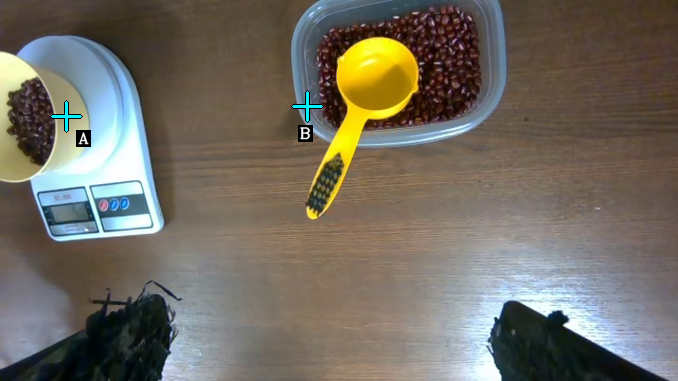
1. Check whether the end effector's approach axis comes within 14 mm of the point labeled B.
No
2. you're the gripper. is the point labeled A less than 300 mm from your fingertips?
No
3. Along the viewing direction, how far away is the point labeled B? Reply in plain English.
Depth: 280 mm.
